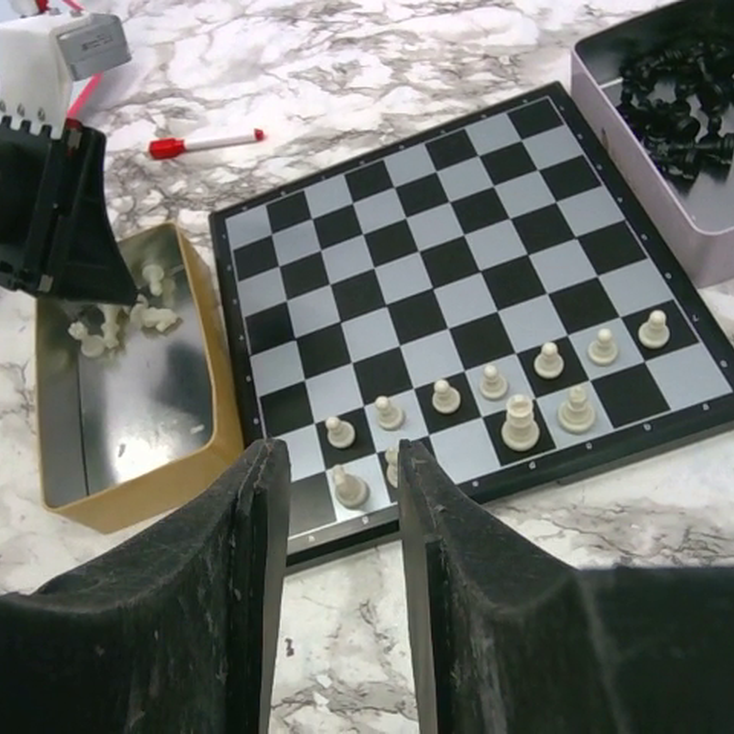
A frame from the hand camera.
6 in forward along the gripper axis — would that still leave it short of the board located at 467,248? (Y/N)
Y

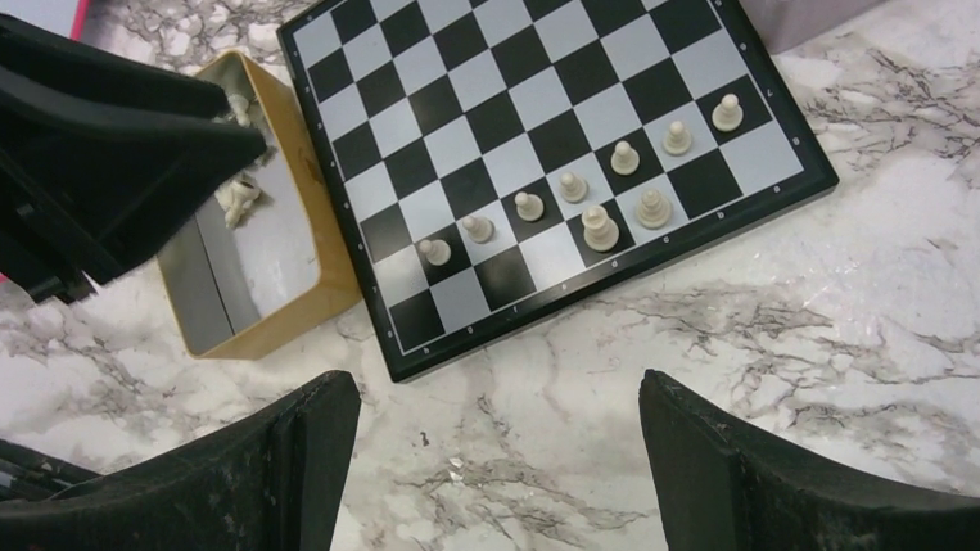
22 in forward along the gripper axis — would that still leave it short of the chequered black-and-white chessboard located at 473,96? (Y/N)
N

